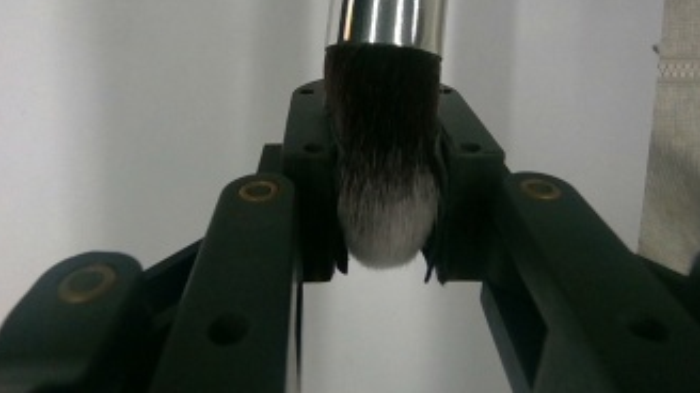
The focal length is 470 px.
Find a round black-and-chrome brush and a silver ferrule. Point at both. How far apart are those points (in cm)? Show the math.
Round black-and-chrome brush: pixel (385, 37), depth ≈ 8.4 cm
Silver ferrule: pixel (387, 3), depth ≈ 8.3 cm
Offset across the image ≈ 0.6 cm
Depth offset = 8.4 − 8.3 = 0.1 cm
Straight-line distance = √(offset across the image² + depth offset²) = √(0.6² + 0.1²) = 0.6 cm
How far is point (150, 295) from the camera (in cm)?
6.7
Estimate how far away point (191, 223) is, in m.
0.184
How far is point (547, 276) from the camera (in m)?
0.060
